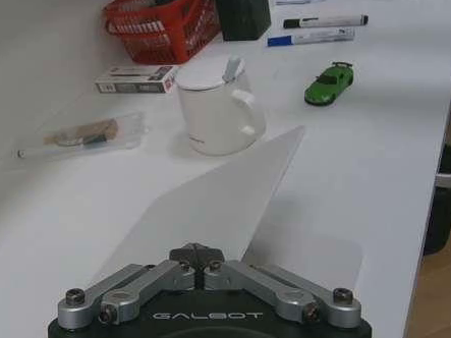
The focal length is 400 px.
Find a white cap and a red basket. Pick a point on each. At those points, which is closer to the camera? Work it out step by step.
White cap: pixel (204, 73), depth ≈ 46.4 cm
Red basket: pixel (163, 35), depth ≈ 70.3 cm
Comparison: 46.4 < 70.3
Closer to the camera: white cap
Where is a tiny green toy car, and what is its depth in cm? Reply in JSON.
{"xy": [337, 76], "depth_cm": 52.1}
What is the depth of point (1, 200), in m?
0.552
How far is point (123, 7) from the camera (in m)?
0.802
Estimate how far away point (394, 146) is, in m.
0.426
